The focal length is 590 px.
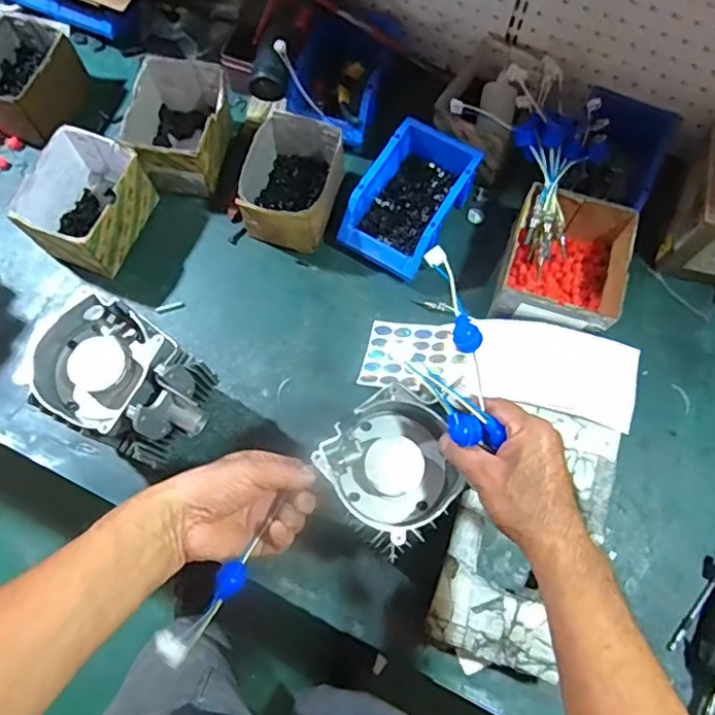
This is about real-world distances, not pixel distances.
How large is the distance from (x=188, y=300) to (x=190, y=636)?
428 millimetres

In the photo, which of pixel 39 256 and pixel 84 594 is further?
pixel 39 256

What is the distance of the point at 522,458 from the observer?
0.442m

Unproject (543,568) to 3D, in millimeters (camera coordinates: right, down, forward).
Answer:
(129, 146, 406)

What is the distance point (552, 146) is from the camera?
0.680 meters

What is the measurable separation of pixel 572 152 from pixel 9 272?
2.427 feet

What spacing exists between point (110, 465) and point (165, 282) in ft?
0.801

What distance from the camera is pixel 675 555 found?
0.664 meters

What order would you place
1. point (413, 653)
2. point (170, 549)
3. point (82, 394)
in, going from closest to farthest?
point (170, 549) → point (82, 394) → point (413, 653)

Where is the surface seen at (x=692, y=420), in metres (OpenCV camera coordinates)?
(0.410, 0.077, 0.717)

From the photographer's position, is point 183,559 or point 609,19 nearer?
point 183,559

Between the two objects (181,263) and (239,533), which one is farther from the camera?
(181,263)

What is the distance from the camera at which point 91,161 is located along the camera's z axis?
780mm

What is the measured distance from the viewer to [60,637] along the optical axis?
14.54 inches

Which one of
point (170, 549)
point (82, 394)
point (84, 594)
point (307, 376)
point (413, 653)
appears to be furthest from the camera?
point (307, 376)

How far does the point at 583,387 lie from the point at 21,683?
58.5 cm

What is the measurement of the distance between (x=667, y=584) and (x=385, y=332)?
43.2 centimetres

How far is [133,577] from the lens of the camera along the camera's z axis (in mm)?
419

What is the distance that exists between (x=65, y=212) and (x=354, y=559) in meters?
0.592

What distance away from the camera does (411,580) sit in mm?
662

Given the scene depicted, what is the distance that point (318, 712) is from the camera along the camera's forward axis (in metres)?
0.981

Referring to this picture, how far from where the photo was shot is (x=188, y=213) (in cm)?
79.8

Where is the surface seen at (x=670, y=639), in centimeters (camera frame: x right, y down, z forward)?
(34.1, 30.8, 64.0)
